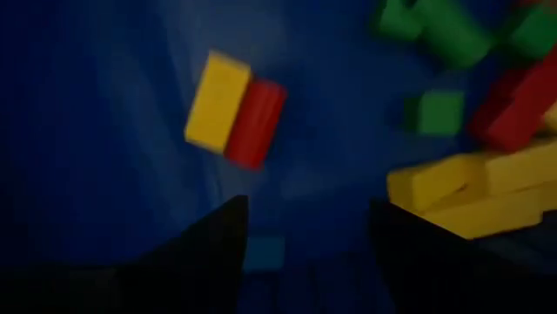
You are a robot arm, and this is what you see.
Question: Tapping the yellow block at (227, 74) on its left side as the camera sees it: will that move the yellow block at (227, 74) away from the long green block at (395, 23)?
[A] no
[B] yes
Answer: [A] no

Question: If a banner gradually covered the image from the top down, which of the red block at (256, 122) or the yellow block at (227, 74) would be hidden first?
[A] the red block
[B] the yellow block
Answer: [B] the yellow block

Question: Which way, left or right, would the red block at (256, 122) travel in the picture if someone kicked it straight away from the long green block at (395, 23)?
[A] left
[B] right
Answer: [A] left

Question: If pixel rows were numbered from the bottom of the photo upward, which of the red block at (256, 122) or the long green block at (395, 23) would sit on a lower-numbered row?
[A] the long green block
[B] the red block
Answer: [B] the red block

